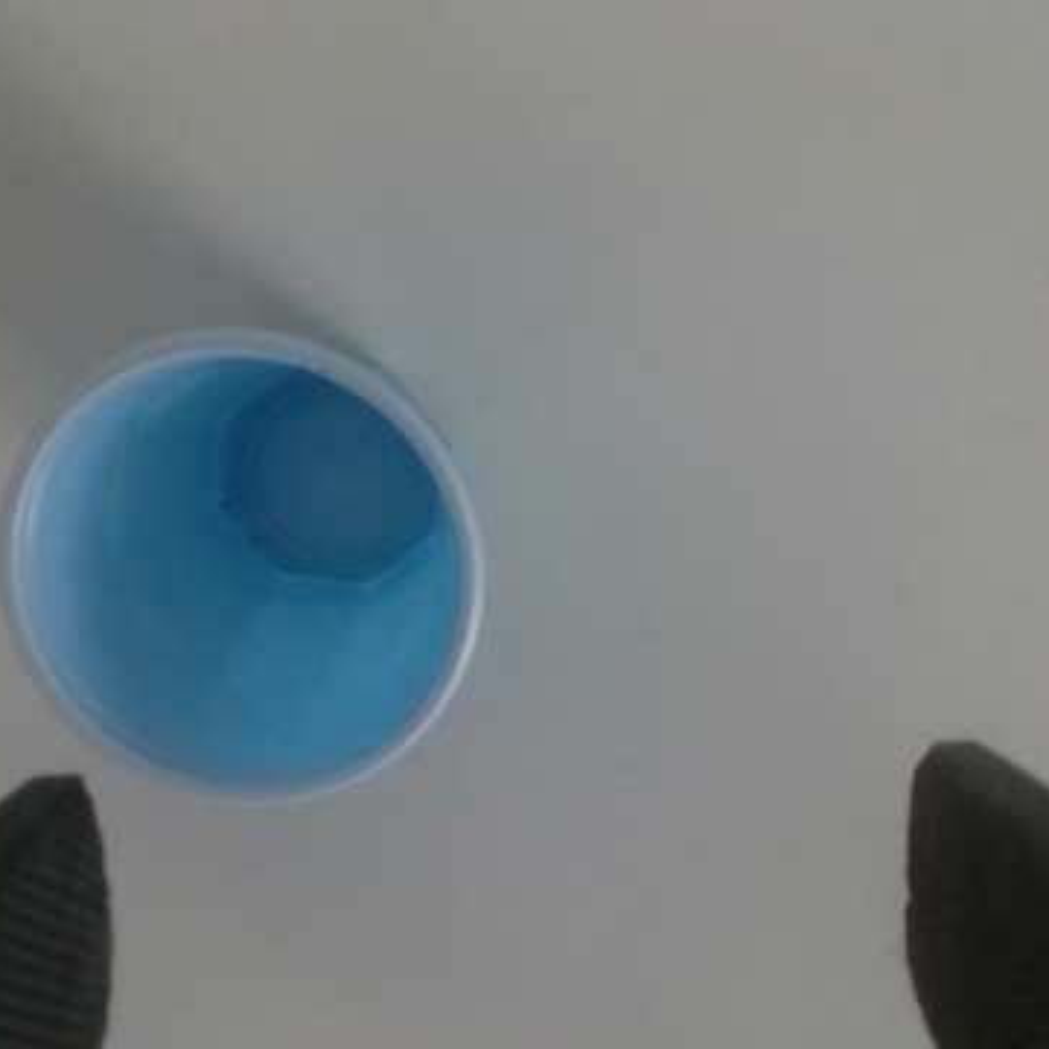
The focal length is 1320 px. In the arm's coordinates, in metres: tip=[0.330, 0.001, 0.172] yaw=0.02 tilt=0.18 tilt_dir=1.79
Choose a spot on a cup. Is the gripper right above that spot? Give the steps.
Cup: at (246, 540)
Going straight down, the gripper lands at: (523, 538)
Gap right in the image: about -0.056 m
Gap up in the image: about 0.002 m
Image right, in the arm's axes = (cos(yaw), sin(yaw)) = (cos(0.02), sin(0.02)) = (1.000, 0.020)
Image up, in the arm's axes = (-sin(yaw), cos(yaw)) = (-0.020, 1.000)
Move = gap right * image right + gap up * image up = -0.056 * (1.000, 0.020) + 0.002 * (-0.020, 1.000) = (-0.056, 0.001) m
Goal = tip + move = (0.330, 0.001) + (-0.056, 0.001) = (0.274, 0.002) m
Length of the move = sqrt((-0.056)^2 + 0.001^2) = 0.056 m
Lined up (within 0.02 m)? 0.056 >= 0.02, so no
